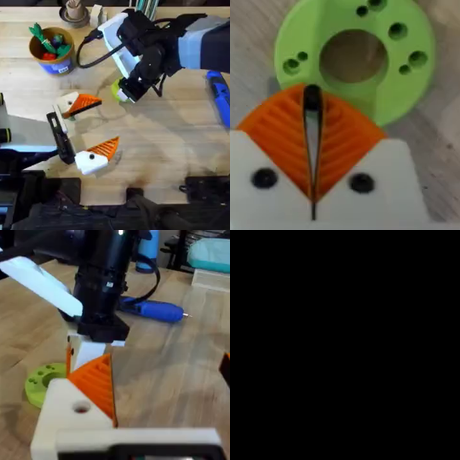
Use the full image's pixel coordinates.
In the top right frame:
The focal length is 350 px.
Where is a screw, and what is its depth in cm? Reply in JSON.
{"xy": [311, 101], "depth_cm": 18.2}
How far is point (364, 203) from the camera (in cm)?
13.0
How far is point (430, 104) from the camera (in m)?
0.219
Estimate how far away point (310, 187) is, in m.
0.143
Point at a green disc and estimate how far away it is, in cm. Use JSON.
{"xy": [414, 81], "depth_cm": 19.3}
